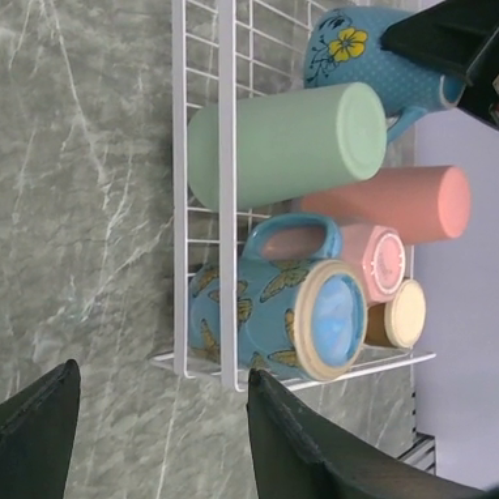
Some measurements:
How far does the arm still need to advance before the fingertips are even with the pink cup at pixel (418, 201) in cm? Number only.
25.6
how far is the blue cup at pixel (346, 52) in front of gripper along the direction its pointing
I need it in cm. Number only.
31.7
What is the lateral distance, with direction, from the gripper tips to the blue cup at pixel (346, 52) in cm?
right: 12.4
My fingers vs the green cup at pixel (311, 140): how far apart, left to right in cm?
right: 8.4
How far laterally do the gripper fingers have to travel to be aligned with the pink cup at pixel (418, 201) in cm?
right: 19.3
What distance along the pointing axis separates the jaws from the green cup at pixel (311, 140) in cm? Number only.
21.0
